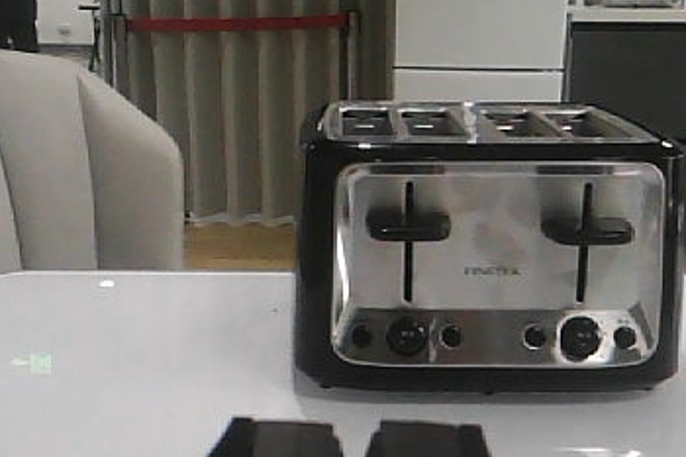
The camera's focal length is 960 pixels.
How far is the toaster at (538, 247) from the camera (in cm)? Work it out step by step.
Physical span ~ 24.9 cm
Edge pixels: (298, 242), (680, 251)
Apparent span = sqrt((680 - 298)**2 + (251 - 242)**2) = 382 px
Distance = focal length * physical span / apparent span = 960 * 24.9 / 382 = 62.6 cm
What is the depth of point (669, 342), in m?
0.65
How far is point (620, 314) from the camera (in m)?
0.64
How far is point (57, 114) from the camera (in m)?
1.59
